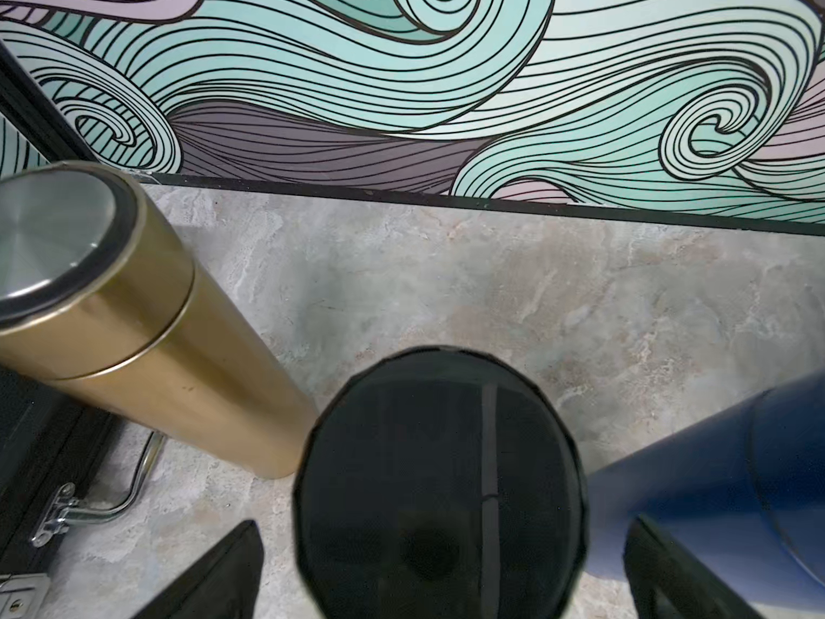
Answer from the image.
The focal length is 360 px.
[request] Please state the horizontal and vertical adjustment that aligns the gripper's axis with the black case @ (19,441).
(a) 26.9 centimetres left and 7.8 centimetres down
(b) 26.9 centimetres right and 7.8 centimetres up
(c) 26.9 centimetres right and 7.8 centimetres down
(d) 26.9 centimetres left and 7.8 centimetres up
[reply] a
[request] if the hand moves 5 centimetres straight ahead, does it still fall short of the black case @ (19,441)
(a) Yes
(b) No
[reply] a
